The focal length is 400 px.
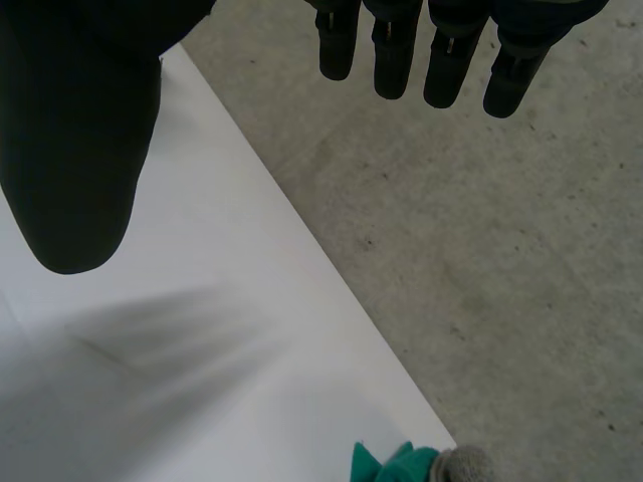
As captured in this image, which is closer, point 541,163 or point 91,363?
point 91,363

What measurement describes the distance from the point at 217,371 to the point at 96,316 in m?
0.10

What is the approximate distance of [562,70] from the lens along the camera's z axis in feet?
1.94

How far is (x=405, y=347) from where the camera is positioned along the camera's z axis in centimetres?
67.5

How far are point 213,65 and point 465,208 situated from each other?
1.857 feet

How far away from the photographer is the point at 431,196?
65.9cm

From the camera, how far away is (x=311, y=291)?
546 millimetres

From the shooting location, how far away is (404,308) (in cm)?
67.5

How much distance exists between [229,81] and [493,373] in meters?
0.72

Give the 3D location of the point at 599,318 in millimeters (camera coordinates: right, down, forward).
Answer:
(415, 120, 579)

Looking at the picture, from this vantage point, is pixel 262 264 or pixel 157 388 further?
pixel 262 264

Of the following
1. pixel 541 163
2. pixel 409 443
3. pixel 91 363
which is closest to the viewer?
pixel 91 363

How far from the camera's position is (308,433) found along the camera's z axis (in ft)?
1.11

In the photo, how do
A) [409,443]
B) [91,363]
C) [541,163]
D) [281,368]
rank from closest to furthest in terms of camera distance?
1. [91,363]
2. [281,368]
3. [409,443]
4. [541,163]

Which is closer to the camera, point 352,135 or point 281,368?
point 281,368

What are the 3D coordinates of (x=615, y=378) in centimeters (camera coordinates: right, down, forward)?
(43.4, 20.5, 57.2)

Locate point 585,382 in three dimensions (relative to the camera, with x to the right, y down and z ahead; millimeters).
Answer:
(399, 216, 585)

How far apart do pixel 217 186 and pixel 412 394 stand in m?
0.43

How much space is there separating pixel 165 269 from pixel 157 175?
5.00 inches

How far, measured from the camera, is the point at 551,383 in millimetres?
601

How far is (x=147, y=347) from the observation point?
25.7 centimetres

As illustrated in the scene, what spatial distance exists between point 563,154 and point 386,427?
47.2 cm

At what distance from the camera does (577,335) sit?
588 mm
